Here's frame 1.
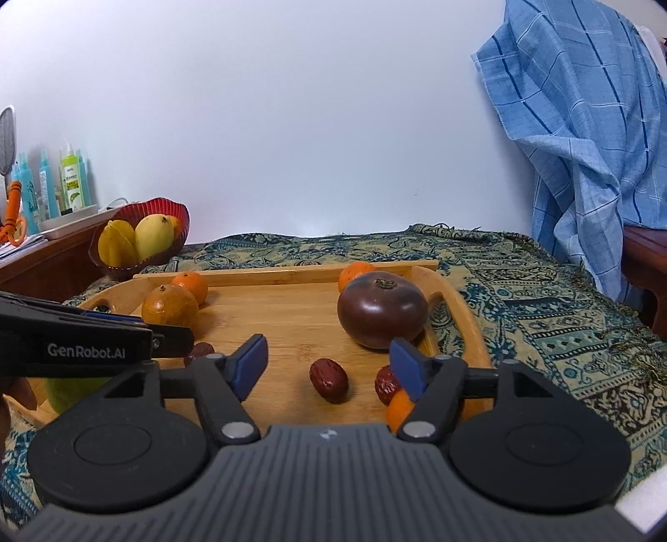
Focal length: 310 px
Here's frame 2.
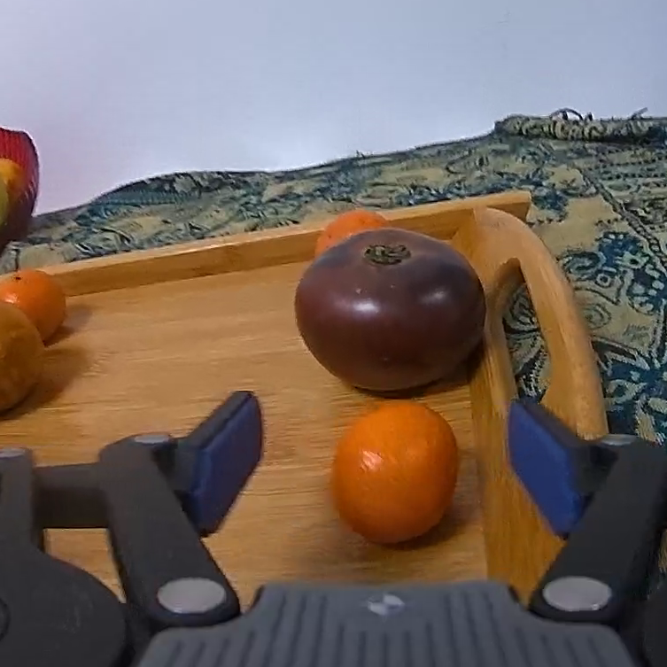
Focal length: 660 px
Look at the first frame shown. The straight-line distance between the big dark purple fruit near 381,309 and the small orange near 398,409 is 8 cm.
